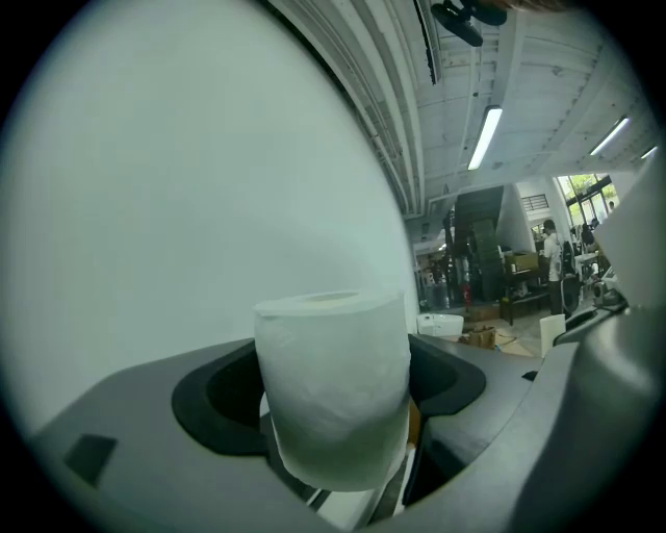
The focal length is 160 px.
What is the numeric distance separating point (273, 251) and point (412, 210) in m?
4.301

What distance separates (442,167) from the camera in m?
2.258

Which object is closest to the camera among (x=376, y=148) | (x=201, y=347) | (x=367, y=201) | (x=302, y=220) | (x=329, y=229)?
(x=201, y=347)

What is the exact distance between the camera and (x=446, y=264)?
14.754 ft

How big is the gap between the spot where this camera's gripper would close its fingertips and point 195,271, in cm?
14.1

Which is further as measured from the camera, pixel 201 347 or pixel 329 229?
pixel 329 229

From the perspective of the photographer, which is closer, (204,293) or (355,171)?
(204,293)

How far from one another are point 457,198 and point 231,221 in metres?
5.093

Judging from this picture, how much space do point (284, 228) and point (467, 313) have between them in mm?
3857

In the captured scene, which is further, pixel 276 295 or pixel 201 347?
pixel 276 295

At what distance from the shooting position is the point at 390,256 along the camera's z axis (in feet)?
3.322

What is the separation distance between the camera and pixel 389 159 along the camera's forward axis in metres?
1.646

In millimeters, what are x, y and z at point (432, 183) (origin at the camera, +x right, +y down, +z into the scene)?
(2073, -1719, 2764)

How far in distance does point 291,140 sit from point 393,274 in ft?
3.077

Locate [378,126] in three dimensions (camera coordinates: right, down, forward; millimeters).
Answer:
(466, -1452, 1290)

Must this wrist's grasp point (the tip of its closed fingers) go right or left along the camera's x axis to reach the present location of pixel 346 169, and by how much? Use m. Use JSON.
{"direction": "right", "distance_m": 0.039}

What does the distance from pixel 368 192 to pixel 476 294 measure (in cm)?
440.3

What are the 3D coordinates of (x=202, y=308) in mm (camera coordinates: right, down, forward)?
(-118, 39, 115)

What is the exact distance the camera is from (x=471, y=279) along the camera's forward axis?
3.388 meters

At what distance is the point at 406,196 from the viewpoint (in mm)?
2818

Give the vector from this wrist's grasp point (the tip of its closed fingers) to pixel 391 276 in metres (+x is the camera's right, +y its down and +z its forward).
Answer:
(0.349, 0.014, 0.819)

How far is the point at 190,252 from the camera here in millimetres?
113

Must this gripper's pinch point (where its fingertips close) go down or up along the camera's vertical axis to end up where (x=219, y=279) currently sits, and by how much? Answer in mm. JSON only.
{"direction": "up", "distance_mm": 40}

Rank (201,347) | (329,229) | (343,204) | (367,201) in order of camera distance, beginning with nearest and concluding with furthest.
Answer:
(201,347) → (329,229) → (343,204) → (367,201)

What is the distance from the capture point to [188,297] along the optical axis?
106 mm

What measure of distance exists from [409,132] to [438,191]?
2344 millimetres

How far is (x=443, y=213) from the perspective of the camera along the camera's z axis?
13.969ft
